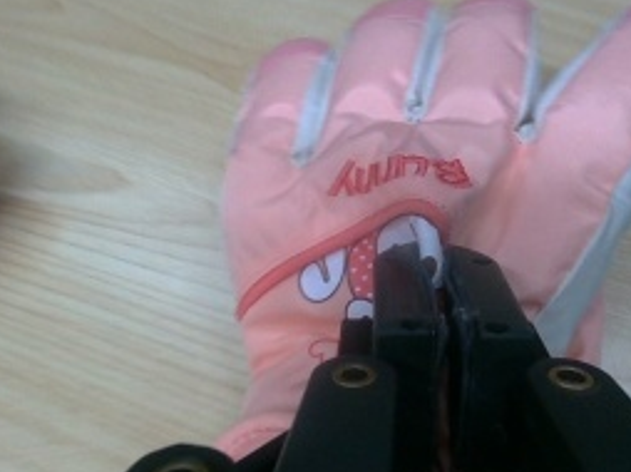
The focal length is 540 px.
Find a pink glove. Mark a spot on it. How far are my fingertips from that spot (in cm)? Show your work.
Where the fingertips would meet: pixel (419, 309), depth ≈ 11.2 cm
Pink glove: pixel (406, 142), depth ≈ 13.3 cm
Forward = object depth - fingertip depth = 13.3 - 11.2 = 2.1 cm
Right of the fingertips ≈ -0.1 cm
Down from the fingertips ≈ -3.9 cm
Straight-line distance = sqrt(forward^2 + right^2 + down^2) = sqrt(2.1^2 + (-0.1)^2 + (-3.9)^2) = 4.4 cm
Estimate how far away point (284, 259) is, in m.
0.127
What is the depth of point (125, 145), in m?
0.178
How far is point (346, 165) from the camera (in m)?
0.131
